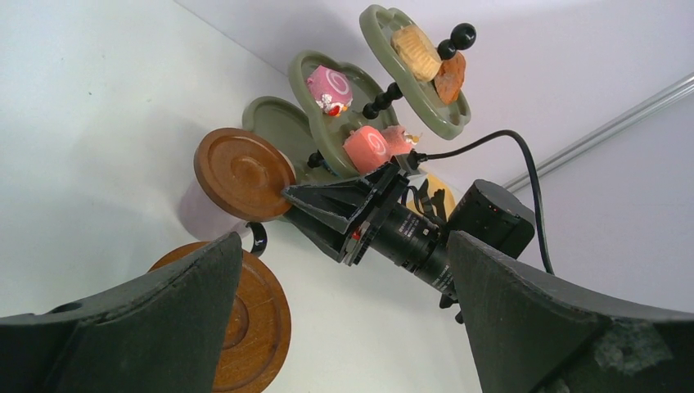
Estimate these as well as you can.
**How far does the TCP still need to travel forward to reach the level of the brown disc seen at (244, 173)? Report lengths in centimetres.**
16.2 cm

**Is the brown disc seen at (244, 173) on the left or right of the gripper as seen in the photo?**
Left

